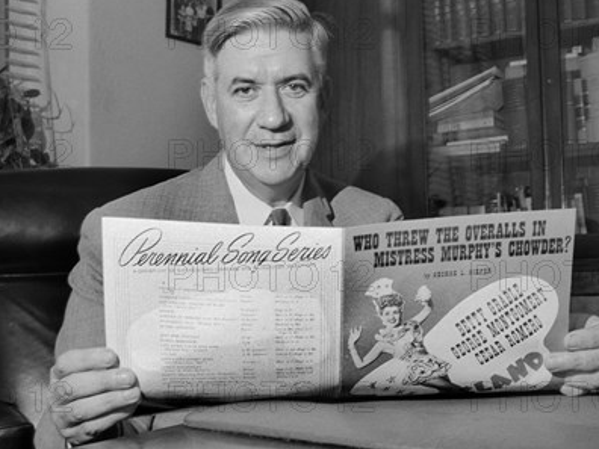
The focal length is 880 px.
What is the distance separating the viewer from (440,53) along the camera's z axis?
257cm

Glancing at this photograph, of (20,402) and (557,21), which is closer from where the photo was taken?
(20,402)

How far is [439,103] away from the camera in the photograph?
8.39 ft

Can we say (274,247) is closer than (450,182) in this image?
Yes

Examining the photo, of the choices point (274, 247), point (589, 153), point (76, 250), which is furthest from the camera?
point (589, 153)

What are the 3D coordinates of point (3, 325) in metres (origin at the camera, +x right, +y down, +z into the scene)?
(-0.44, 0.15, 1.33)

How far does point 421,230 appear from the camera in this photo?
84 centimetres

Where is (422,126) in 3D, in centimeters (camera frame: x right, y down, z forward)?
(36, -29, 255)

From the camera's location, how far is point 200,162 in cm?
257

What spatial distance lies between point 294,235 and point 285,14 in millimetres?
591

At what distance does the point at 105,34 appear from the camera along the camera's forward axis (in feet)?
7.49

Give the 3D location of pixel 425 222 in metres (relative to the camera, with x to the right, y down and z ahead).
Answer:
(0.12, 0.00, 0.84)

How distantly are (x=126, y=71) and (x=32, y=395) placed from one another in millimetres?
1236

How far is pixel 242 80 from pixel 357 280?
550 mm

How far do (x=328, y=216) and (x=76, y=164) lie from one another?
106cm

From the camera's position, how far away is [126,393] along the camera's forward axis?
0.86 metres

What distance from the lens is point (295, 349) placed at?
2.72 feet

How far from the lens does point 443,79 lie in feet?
8.40

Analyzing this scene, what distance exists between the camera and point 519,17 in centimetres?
243

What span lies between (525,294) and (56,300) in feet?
2.57

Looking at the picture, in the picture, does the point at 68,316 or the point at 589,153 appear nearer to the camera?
the point at 68,316

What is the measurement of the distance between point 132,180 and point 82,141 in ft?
2.81

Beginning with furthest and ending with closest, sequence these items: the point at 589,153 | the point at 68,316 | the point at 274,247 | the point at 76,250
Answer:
the point at 589,153, the point at 76,250, the point at 68,316, the point at 274,247
